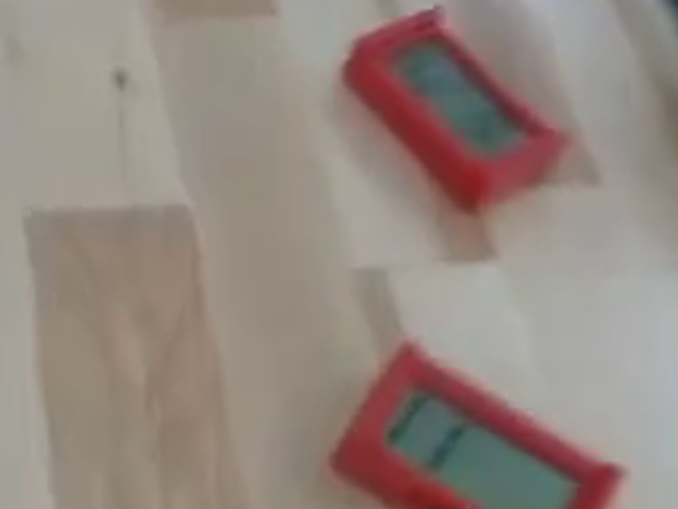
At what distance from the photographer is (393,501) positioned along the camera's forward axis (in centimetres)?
25.4

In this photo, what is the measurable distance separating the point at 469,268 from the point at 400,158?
4.2cm

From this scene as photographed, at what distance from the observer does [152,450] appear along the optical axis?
0.248 metres

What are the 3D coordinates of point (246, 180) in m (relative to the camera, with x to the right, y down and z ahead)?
(-0.028, -0.021, 0.306)

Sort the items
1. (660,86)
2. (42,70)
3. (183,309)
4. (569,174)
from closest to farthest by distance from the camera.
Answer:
(183,309) < (42,70) < (569,174) < (660,86)

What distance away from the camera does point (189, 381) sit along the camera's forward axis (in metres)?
0.262

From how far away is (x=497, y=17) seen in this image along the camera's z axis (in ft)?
1.226

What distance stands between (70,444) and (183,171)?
0.311 ft

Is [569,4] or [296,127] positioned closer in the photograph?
[296,127]

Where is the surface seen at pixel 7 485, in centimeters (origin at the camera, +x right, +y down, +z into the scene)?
(-8.0, 5.5, 23.3)

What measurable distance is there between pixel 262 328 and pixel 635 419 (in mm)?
104

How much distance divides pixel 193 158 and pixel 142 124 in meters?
0.020

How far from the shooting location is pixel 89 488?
0.781 ft

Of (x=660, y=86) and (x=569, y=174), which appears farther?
(x=660, y=86)

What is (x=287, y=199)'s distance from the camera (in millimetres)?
306

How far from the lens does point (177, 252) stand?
285mm

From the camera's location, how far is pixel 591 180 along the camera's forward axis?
33.9cm

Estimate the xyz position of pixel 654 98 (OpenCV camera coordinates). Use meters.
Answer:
(0.100, -0.049, 0.368)

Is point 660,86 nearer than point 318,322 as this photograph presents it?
No

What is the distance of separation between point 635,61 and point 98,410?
0.227 meters

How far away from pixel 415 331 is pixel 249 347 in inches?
1.87

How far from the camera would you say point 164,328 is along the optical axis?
0.885 ft

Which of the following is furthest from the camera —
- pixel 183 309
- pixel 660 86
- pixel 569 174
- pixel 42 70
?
pixel 660 86
